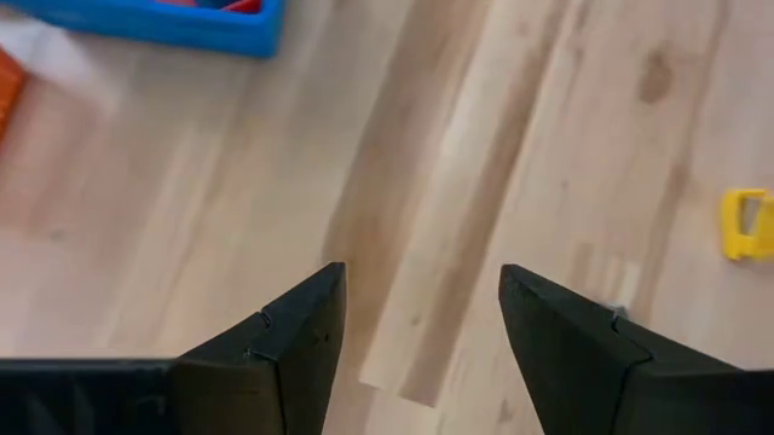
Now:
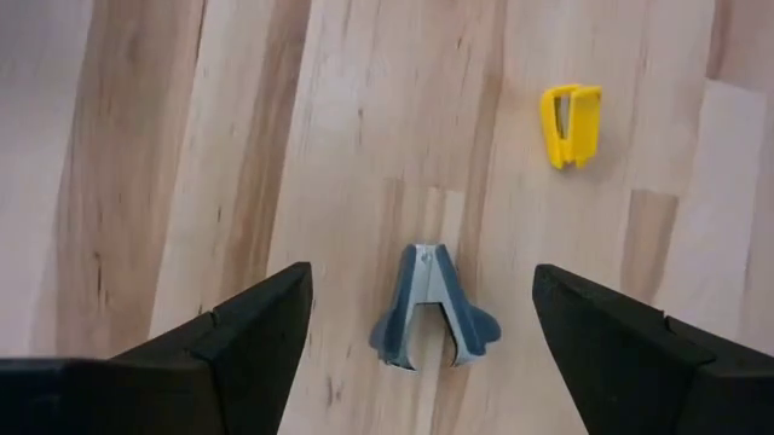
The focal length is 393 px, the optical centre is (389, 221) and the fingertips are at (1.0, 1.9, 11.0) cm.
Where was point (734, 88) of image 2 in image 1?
out of view
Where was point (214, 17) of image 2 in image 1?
[465, 96]
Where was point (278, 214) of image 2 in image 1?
[488, 255]
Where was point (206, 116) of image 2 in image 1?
[447, 169]
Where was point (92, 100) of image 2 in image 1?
[369, 147]
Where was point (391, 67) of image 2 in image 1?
[594, 152]
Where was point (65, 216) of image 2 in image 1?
[336, 228]
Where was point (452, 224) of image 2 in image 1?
[628, 289]
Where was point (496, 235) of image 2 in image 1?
[666, 307]
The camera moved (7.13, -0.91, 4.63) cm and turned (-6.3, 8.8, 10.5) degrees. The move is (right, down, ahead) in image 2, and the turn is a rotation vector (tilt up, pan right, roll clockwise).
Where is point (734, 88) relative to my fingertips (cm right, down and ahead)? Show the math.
Match in image 1: out of view, so can't triangulate
Estimated depth ~ 23.0 cm
Right of the camera ~ 20.5 cm
Down from the camera ~ -7.9 cm
Offset = (right, down, depth) - fingertips = (20.5, -7.9, 23.0) - (1.0, 1.9, 11.0) = (19.5, -9.8, 12.0) cm
Between the fingers? no
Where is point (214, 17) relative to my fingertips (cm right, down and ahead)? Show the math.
Match in image 1: (465, 96)
Lens distortion: small
With the camera's turn undone = (465, 96) rotated by (6.3, -8.8, -10.5) degrees = (377, 42)
Shift in x = 377 - 214 = 163 px
Pixels from centre = 377 - 389 = -12 px
Depth = (focal length * move right - pixels from centre * move ahead) / shift = (393 * 7.13 - (-12) * 4.63) / 163 = (2802.09 - (-55.56)) / 163 = 2857.65 / 163 = 17.5 cm
Right of the camera ~ -7.9 cm
Down from the camera ~ -9.2 cm
Offset = (right, down, depth) - fingertips = (-7.9, -9.2, 17.5) - (1.0, 1.9, 11.0) = (-8.9, -11.1, 6.5) cm
Between the fingers? no
